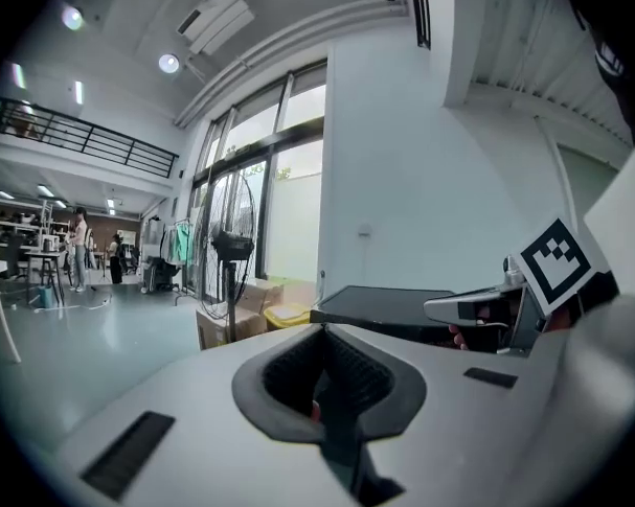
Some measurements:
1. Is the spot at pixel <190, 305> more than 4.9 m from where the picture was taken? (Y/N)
N
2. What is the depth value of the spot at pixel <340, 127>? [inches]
That's 51.0 in.
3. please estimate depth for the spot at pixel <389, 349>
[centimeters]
7.0 cm from the camera.
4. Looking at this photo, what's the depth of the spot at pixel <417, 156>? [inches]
The depth is 39.8 in.
